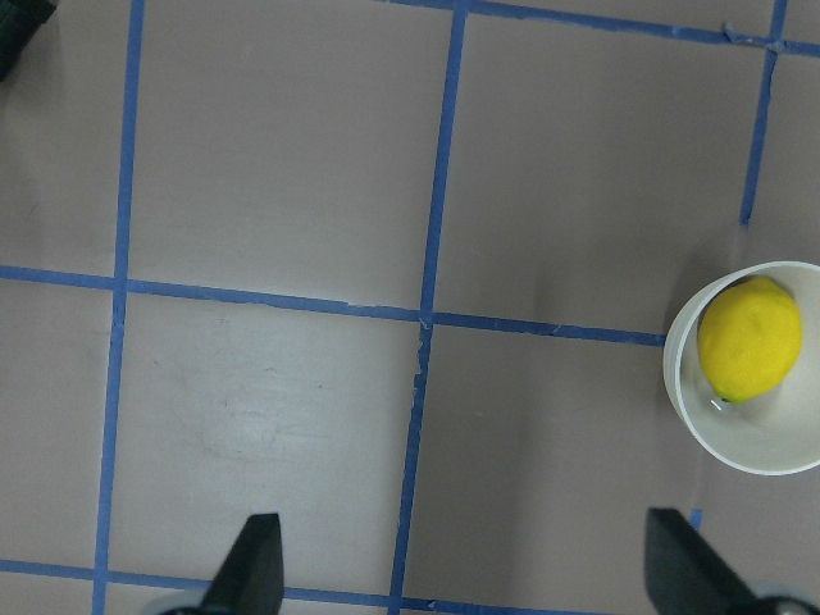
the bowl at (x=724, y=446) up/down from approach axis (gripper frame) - 74 mm down.
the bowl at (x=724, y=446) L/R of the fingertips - Right.
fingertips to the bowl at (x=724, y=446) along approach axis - 272 mm.
